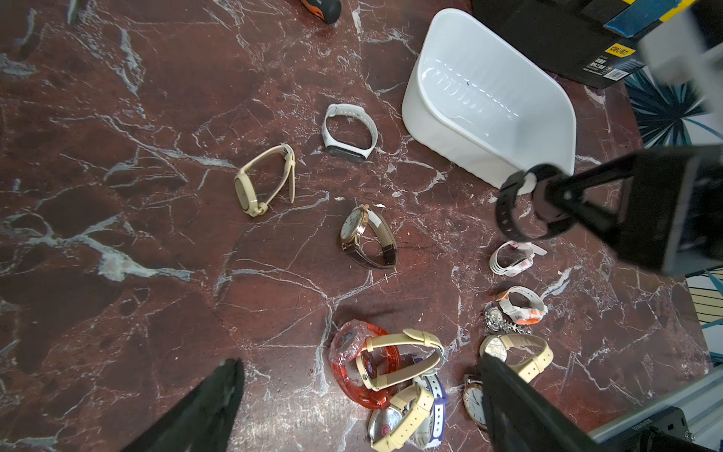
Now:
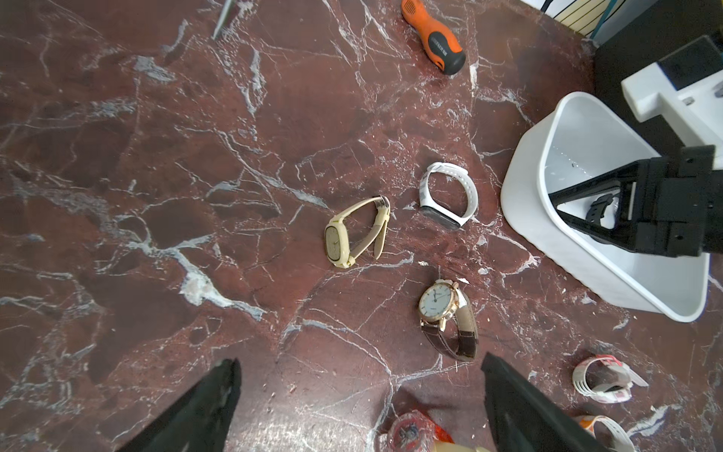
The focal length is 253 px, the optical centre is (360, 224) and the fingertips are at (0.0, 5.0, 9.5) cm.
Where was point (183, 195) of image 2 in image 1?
[78, 184]
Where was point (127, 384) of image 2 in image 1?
[64, 366]
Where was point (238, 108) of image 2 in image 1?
[117, 90]
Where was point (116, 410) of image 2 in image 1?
[59, 391]
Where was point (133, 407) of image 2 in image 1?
[76, 384]
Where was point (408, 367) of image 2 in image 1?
[342, 288]
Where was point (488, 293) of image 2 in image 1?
[404, 212]
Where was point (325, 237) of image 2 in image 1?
[236, 192]
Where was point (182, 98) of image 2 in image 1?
[50, 90]
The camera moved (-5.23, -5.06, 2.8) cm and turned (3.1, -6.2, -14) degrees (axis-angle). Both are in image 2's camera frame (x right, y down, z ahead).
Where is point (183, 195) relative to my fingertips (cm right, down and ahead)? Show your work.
In image 1: (78, 184)
Lens distortion: small
Corrected for the turn = (78, 184) rotated by (-3.1, 6.2, 14) degrees = (150, 145)
Parallax in y = 145 - 195 = -50 px
Pixels from centre = 145 - 224 = -79 px
Depth = (focal length * move down - pixels from centre * move ahead) / parallax = (253 * (-5.06) - (-79) * 2.8) / (-50) = (-1280.18 - (-221.2)) / (-50) = -1058.98 / (-50) = 21.2 cm
Right of the camera = (x - centre x) * depth / focal length = (183 - 360) * 21.2 / 253 = -14.8 cm
Down from the camera = (y - centre y) * depth / focal length = (195 - 224) * 21.2 / 253 = -2.4 cm
Offset = (right, down, depth) - fingertips = (-14.8, -2.4, 21.2) - (0.0, 5.0, 9.5) = (-14.8, -7.4, 11.7) cm
Between the fingers? no
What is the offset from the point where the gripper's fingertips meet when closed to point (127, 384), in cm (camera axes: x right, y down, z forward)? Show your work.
In image 1: (64, 366)
Lens distortion: small
Corrected for the turn = (64, 366) rotated by (-3.1, 6.2, 14) degrees = (93, 300)
Parallax in y = 300 - 384 = -84 px
Pixels from centre = 300 - 224 = 76 px
Depth = (focal length * move down - pixels from centre * move ahead) / parallax = (253 * (-5.06) - 76 * 2.8) / (-84) = (-1280.18 - 212.8) / (-84) = -1492.98 / (-84) = 17.8 cm
Right of the camera: about -16.5 cm
Down from the camera: about 10.6 cm
Offset = (right, down, depth) - fingertips = (-16.5, 10.6, 17.8) - (0.0, 5.0, 9.5) = (-16.5, 5.6, 8.3) cm
Between the fingers? no
